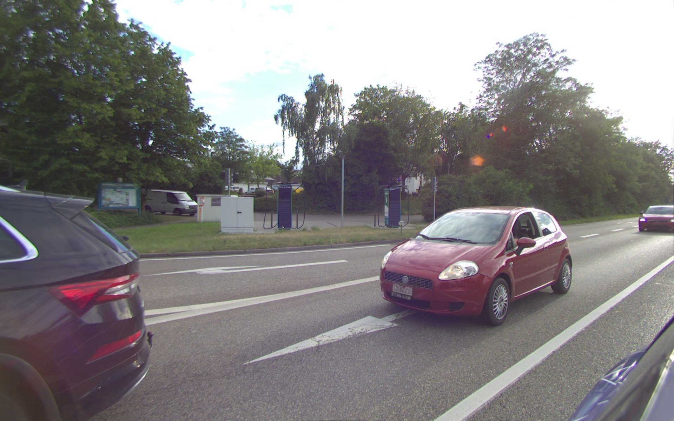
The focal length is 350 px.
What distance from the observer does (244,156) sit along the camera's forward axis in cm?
4649

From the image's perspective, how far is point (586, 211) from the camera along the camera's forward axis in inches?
1577

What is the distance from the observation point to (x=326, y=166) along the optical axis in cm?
3505

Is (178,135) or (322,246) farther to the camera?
(178,135)

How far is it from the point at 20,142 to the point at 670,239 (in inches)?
1158

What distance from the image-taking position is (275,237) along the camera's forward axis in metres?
13.6

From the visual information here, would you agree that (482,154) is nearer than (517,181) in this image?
No

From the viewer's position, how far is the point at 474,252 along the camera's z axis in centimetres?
435

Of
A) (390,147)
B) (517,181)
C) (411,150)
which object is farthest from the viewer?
(411,150)

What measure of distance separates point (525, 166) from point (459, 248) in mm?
34440

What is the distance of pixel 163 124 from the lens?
20690mm

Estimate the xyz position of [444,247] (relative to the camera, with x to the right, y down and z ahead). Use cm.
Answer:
(149, 53, 464)

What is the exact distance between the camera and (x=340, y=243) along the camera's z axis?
40.5 ft

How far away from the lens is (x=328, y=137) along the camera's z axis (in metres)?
38.1

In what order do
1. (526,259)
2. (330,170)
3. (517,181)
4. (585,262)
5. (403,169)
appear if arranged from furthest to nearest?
1. (403,169)
2. (330,170)
3. (517,181)
4. (585,262)
5. (526,259)

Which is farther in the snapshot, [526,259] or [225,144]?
[225,144]

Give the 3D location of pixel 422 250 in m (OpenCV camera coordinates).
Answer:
(1.21, 0.57, 4.69)

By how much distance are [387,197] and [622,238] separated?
1081cm

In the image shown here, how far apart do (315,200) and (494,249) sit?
106 ft

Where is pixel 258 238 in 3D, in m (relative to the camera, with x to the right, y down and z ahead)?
(-2.86, 1.17, 13.43)

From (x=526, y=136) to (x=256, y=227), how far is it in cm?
2569

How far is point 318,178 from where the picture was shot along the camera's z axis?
3598cm

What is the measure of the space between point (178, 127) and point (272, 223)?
26.5 ft
